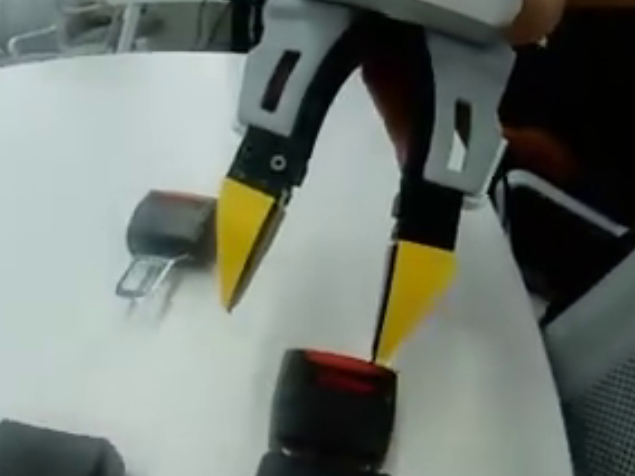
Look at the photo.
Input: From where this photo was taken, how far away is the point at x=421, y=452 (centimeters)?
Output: 19.4
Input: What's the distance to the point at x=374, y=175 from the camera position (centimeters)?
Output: 39.0
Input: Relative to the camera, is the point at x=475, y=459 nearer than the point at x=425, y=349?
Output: Yes.
